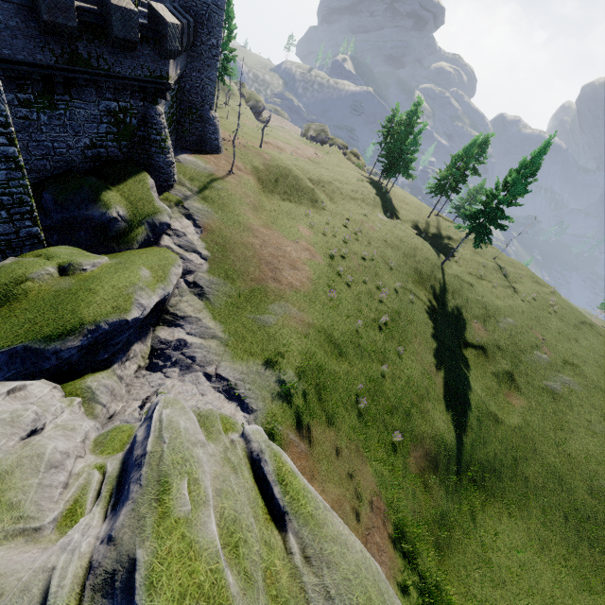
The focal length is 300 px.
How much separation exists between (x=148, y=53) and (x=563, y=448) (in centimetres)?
4095

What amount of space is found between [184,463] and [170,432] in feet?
3.30

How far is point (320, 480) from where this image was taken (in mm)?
13258

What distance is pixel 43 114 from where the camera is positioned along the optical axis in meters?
16.2

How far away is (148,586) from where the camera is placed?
3.08 metres

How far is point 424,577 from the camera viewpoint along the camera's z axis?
47.1 feet

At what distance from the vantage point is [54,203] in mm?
17328

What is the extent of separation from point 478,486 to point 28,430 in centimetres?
2589

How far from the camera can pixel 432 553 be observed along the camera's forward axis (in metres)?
16.8

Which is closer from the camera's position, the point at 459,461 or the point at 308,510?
the point at 308,510

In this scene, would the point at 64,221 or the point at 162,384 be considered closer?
the point at 162,384

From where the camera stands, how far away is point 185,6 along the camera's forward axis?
76.8 feet

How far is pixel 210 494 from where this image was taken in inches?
187

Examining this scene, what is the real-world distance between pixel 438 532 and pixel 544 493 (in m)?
10.9

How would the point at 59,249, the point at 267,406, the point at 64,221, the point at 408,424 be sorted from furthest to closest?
1. the point at 408,424
2. the point at 64,221
3. the point at 59,249
4. the point at 267,406

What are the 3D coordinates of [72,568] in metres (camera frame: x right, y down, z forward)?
(-2.90, 3.36, 3.82)

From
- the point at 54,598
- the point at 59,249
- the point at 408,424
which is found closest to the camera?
the point at 54,598

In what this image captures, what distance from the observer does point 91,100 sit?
1738 centimetres

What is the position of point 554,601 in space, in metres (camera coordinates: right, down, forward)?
(14.78, 17.56, 17.75)

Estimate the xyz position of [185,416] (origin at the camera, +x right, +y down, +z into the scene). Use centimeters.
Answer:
(-279, 272, 723)

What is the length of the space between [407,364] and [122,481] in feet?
69.7

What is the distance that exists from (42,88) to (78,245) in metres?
7.95

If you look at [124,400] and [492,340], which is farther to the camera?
[492,340]
